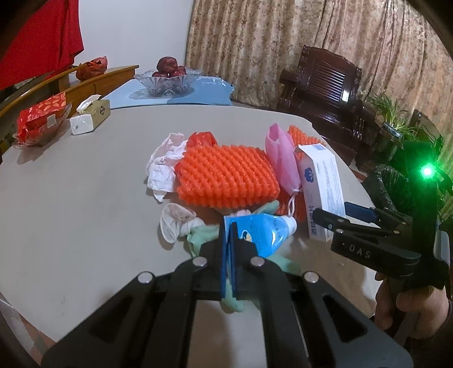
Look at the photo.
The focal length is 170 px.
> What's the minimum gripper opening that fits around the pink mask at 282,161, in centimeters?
3.0 centimeters.
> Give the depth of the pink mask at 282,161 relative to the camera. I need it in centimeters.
18.6 centimeters.
